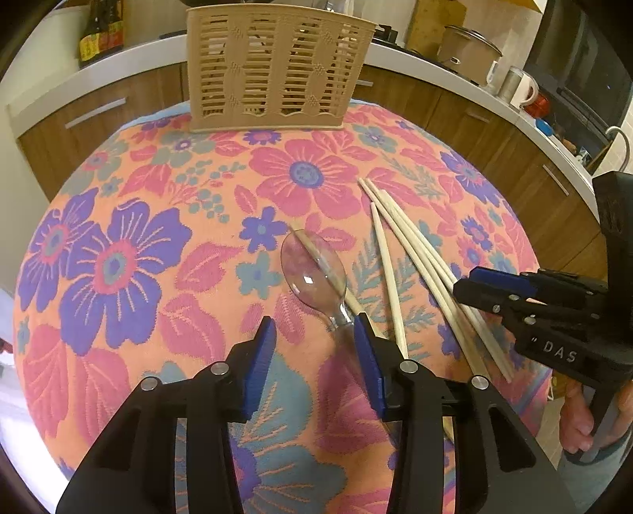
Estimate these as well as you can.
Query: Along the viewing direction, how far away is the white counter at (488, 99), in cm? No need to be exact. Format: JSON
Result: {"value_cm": 47}
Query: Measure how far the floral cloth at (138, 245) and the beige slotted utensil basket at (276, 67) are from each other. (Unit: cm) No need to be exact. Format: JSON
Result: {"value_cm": 20}
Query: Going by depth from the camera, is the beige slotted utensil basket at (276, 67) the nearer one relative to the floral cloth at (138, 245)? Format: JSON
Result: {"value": false}
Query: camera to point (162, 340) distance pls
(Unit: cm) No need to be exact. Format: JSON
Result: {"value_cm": 11}
